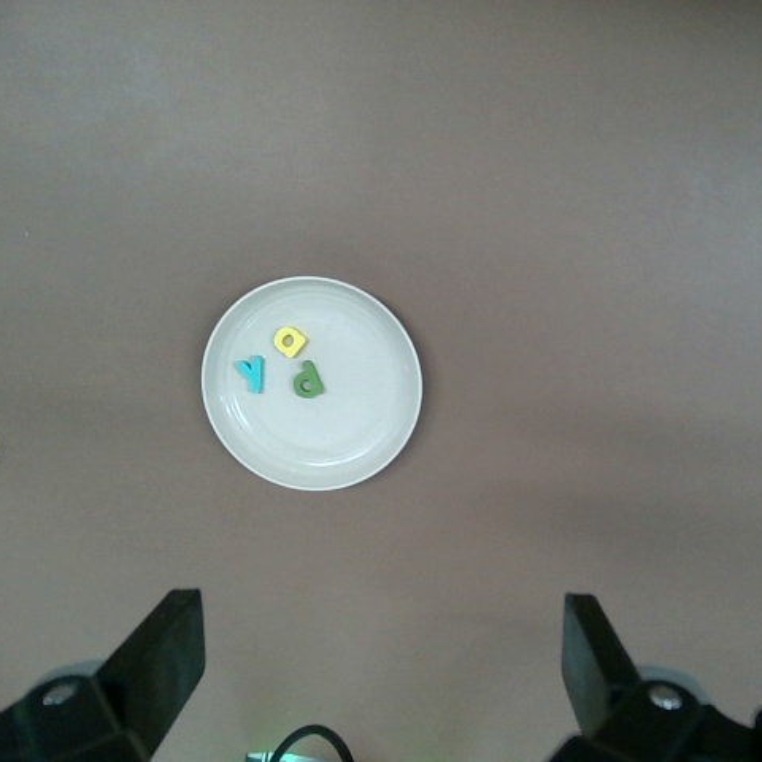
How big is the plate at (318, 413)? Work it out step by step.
Actual span: about 19.9 cm
Edges: (202, 383), (421, 383)
Span in the image = 421 - 202 = 219 px
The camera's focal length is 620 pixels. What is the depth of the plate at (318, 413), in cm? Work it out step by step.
Distance = focal length * actual span / span in the image = 620 * 19.9 / 219 = 56.3 cm
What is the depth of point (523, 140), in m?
0.531
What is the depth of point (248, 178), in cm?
53.6
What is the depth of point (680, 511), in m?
0.607
